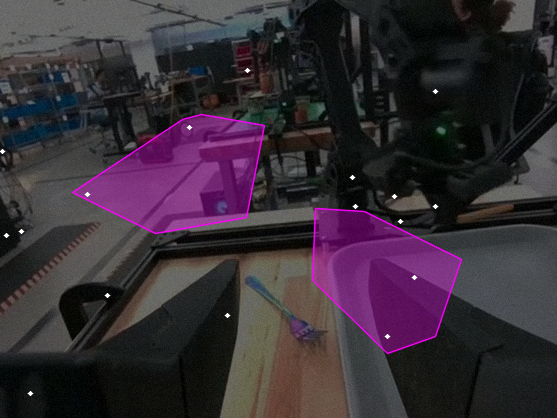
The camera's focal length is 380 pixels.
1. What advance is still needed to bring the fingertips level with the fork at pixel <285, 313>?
about 33.7 cm
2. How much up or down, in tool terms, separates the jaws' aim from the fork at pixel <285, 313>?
down by 24.8 cm
